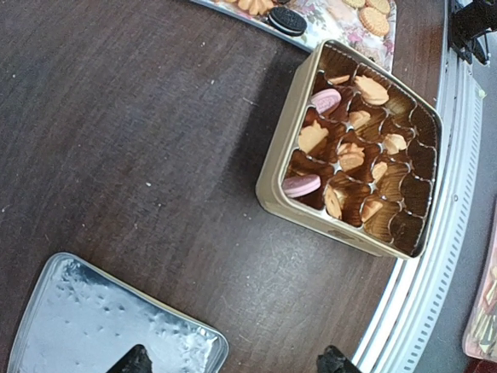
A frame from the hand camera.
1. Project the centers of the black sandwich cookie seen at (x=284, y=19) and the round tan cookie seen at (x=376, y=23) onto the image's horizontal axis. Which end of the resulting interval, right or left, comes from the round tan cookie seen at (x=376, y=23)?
right
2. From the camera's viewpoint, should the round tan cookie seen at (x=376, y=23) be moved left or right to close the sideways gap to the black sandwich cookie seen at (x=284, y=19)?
left
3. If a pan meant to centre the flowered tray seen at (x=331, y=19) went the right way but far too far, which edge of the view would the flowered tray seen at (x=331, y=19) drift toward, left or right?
left
